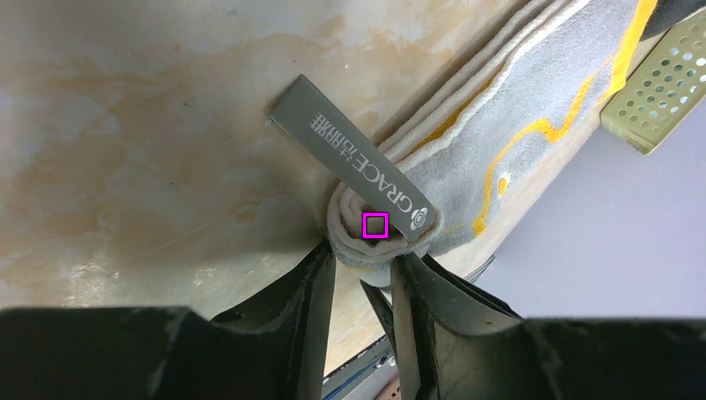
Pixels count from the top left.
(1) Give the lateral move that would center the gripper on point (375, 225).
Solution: right by 6 millimeters
